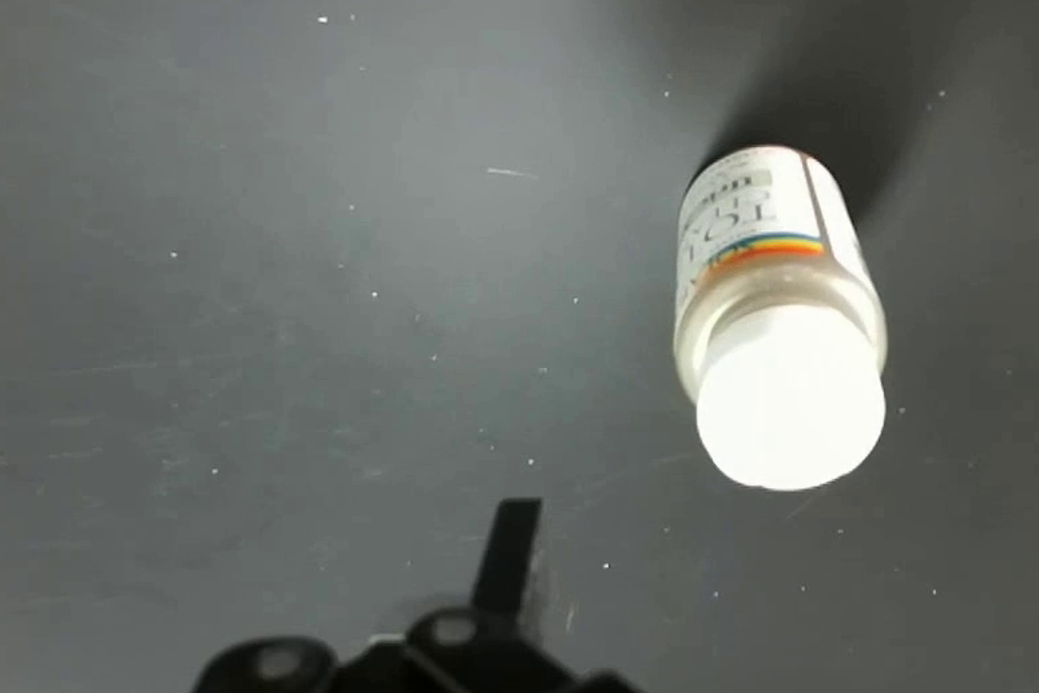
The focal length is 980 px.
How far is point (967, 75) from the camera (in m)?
0.28
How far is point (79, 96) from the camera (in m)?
0.29
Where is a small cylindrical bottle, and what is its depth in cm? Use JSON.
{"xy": [778, 309], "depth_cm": 21.2}
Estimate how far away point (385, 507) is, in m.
0.38
